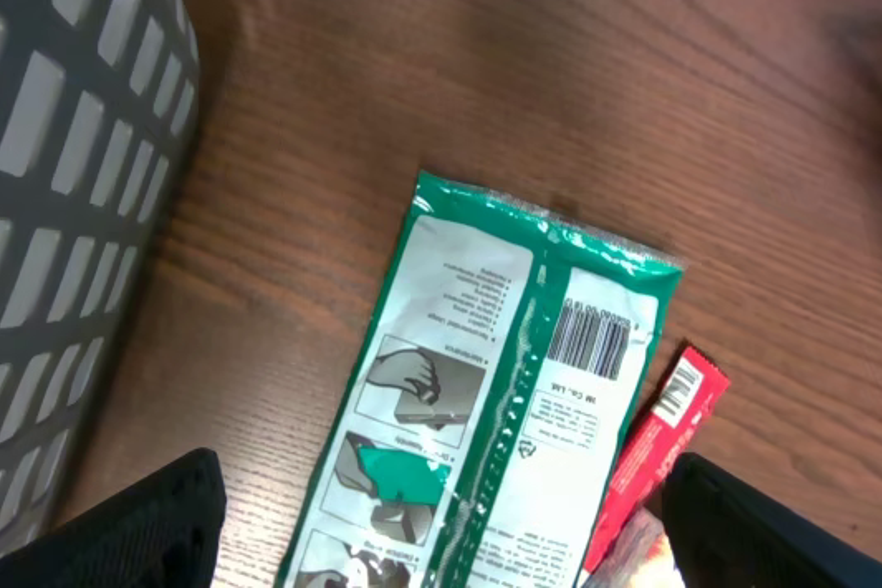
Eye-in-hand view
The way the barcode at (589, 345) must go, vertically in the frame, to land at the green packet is down.
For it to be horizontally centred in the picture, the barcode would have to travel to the left.
